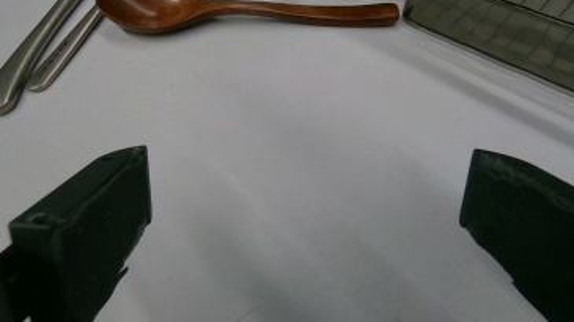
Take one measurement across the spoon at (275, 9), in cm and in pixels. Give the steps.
Physical size ~ 17.7 cm
Opposite edges: (99, 9), (397, 9)
Apparent size = 397 - 99 = 298 px
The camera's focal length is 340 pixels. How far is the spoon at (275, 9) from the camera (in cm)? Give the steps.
Depth = focal length * physical size / apparent size = 340 * 17.7 / 298 = 20.2 cm
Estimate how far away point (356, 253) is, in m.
0.12
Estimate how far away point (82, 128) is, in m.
0.17
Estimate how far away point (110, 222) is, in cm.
6.8
